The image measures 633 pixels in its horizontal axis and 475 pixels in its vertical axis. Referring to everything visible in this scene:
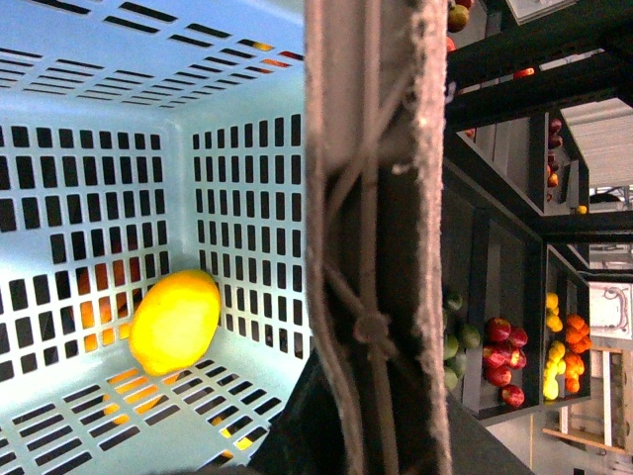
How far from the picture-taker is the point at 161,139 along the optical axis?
322 millimetres

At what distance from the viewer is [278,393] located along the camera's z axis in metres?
0.286

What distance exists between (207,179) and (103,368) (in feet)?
0.548

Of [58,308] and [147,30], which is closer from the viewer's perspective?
[147,30]

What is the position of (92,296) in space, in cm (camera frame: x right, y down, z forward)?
(-16.7, 4.0, 29.2)

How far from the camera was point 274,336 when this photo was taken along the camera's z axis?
11.91 inches

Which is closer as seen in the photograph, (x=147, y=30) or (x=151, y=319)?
(x=147, y=30)

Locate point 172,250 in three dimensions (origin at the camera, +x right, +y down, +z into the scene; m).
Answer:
(-0.122, 0.007, 0.336)

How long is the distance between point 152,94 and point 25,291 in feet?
0.514

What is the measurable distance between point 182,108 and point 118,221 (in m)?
0.099

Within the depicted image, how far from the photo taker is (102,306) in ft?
0.979

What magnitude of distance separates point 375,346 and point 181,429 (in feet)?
0.793

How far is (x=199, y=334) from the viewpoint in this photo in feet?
1.004

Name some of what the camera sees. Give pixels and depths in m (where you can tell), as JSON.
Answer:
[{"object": "brown handle", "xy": [367, 199]}, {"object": "lemon", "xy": [176, 322], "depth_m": 0.294}, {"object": "turquoise basket", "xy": [89, 118], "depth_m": 0.278}]

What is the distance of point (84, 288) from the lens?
288 millimetres

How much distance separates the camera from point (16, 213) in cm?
25.0

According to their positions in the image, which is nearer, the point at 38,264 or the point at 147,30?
the point at 147,30

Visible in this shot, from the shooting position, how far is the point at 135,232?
0.312m
